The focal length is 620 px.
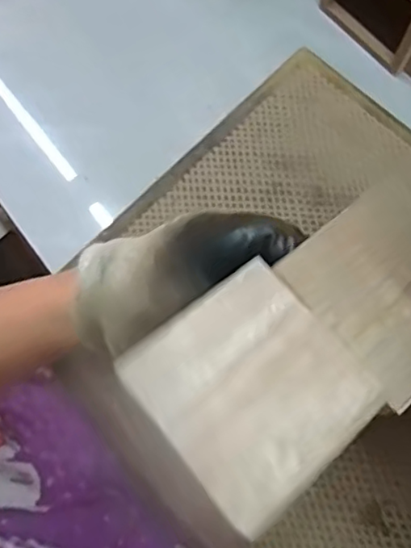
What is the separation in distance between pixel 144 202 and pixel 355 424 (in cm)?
22.7

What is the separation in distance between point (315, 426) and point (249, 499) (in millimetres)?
39

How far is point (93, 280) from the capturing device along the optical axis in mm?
334

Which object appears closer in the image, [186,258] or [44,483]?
[186,258]

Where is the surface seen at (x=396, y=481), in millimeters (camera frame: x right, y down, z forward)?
(116, 123, 393)

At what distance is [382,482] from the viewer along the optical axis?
394 mm

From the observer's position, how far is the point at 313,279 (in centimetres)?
30.2

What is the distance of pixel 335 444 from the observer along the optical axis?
0.271 m

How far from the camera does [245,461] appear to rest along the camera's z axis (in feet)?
0.883

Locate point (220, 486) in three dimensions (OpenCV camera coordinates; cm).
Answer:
(0.7, 8.4, 26.6)

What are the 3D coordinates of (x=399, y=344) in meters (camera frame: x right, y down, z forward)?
(0.094, 0.033, 0.303)

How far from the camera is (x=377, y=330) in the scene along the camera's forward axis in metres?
0.304

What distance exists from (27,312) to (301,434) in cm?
16.1

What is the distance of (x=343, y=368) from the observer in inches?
11.22

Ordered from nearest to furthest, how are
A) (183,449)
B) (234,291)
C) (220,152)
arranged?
(183,449), (234,291), (220,152)

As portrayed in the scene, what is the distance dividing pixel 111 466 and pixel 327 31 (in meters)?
0.384

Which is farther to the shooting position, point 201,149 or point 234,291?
point 201,149

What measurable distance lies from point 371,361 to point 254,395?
0.200 ft

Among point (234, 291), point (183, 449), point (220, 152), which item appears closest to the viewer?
point (183, 449)

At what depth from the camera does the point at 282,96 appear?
0.456m

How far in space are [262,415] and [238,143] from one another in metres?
0.231

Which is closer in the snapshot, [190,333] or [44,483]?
[190,333]

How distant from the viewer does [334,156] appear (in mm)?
444
